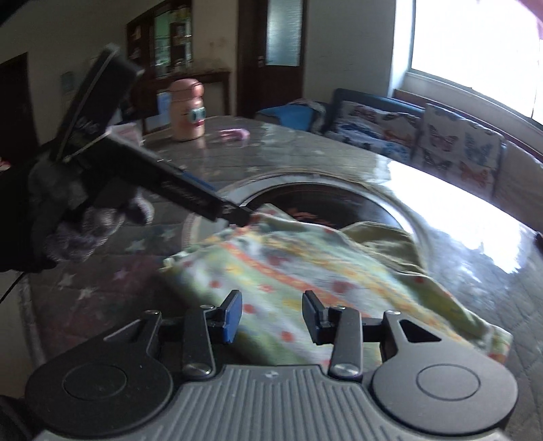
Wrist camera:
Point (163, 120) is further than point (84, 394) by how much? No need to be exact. 373 centimeters.
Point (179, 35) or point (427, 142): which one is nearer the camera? Point (427, 142).
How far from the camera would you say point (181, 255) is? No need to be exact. 24 centimeters.
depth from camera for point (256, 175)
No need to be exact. 41 centimeters.
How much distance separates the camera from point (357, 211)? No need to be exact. 34 centimeters.
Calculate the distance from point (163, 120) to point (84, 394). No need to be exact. 462 centimeters.
